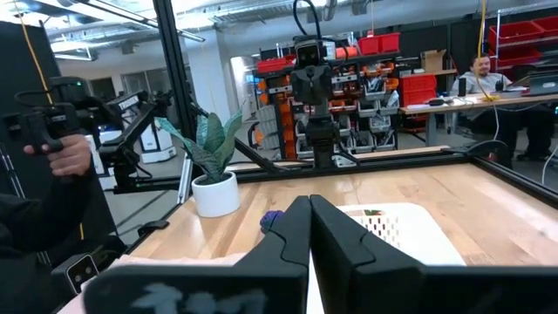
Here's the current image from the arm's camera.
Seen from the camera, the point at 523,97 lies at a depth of 200.7 cm.
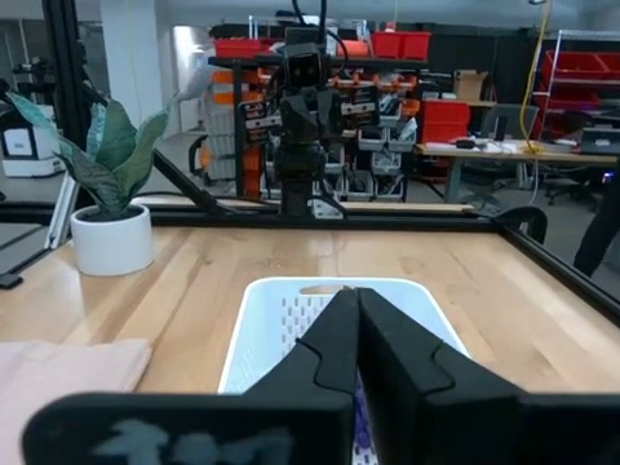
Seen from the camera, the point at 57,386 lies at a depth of 34.1 cm.
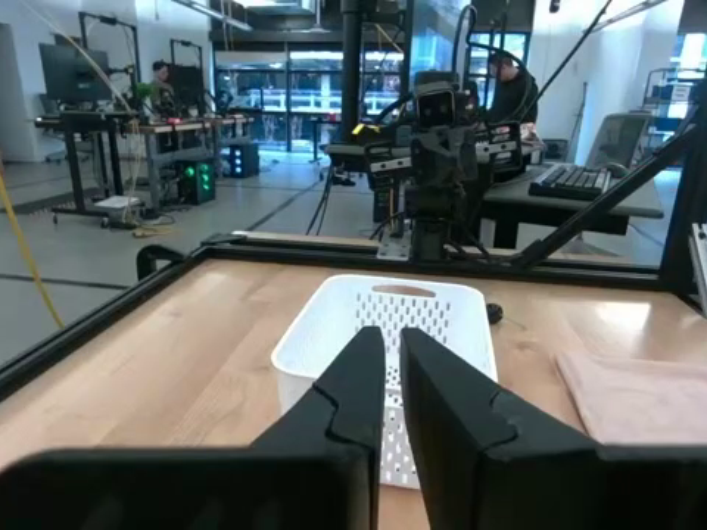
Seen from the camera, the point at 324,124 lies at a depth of 488.6 cm.
